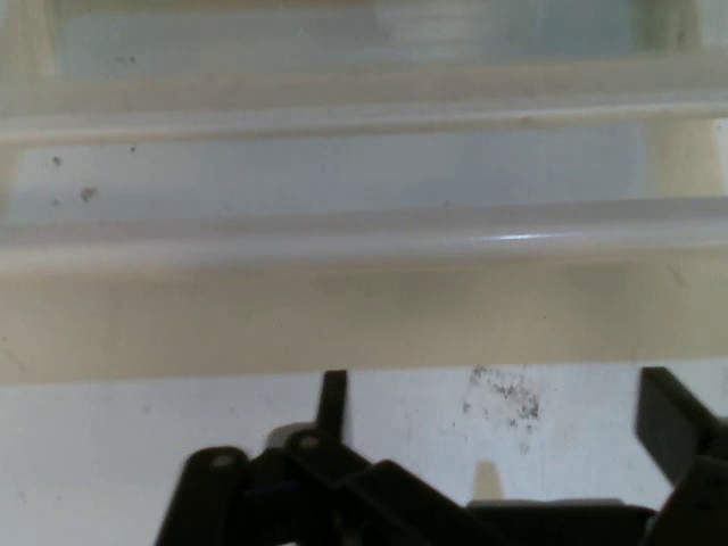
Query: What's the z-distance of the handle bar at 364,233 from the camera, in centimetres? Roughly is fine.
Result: 25
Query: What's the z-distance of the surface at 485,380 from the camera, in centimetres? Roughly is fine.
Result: 32
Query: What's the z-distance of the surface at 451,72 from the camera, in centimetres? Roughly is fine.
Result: 39
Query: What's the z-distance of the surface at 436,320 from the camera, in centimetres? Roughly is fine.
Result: 34
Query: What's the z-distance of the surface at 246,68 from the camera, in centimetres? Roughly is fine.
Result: 39
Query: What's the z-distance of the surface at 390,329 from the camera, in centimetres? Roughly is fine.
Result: 33
